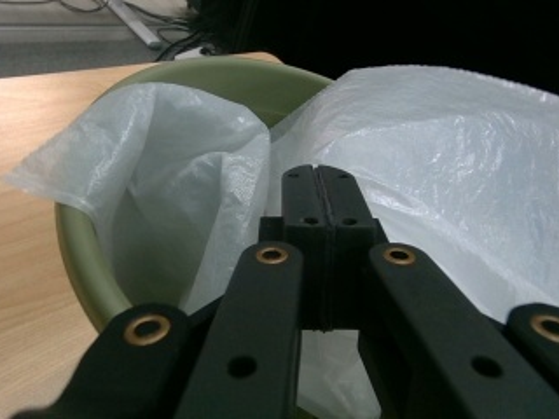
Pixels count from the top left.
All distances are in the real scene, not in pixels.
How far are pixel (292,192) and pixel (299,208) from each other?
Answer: 9 millimetres.
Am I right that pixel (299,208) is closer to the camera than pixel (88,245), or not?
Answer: Yes.
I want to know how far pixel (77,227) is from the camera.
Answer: 126 millimetres.
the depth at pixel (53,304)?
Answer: 290 millimetres.
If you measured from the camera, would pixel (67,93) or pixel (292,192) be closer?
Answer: Pixel (292,192).
